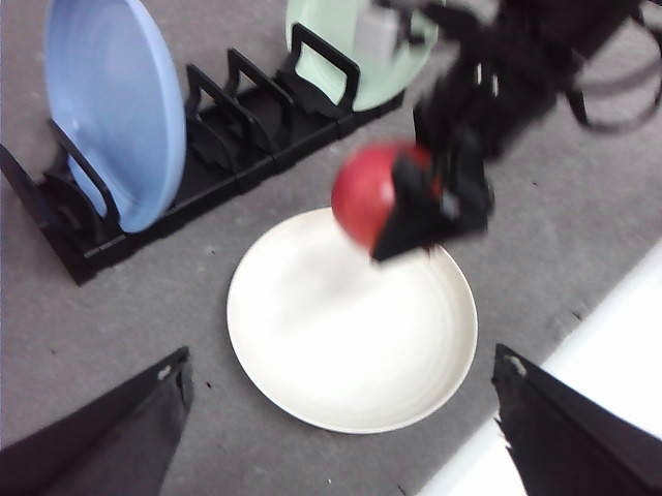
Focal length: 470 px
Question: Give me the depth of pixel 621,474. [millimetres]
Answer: I'd estimate 76 millimetres.

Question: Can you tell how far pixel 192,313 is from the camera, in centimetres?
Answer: I'd say 39.8 centimetres.

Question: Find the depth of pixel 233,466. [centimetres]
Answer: Its depth is about 33.3 centimetres.

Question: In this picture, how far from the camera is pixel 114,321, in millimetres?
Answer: It's 388 millimetres away.

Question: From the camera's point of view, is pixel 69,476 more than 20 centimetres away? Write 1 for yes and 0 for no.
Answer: 0

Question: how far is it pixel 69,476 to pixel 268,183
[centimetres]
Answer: Around 42.9 centimetres, point to point.

